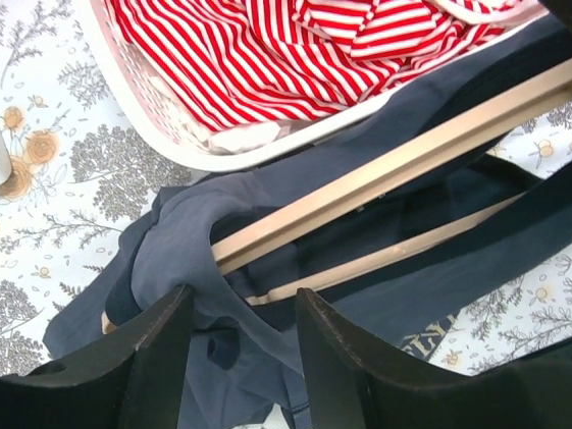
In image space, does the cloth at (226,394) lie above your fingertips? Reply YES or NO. NO
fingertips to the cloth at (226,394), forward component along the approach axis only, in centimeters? 3.3 centimeters
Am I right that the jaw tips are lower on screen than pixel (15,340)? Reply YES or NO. NO
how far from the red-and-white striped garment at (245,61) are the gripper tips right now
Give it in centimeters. 22.7 centimeters
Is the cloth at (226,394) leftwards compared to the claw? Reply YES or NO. YES
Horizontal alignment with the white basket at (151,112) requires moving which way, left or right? left
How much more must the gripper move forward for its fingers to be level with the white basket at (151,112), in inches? 7.0 inches
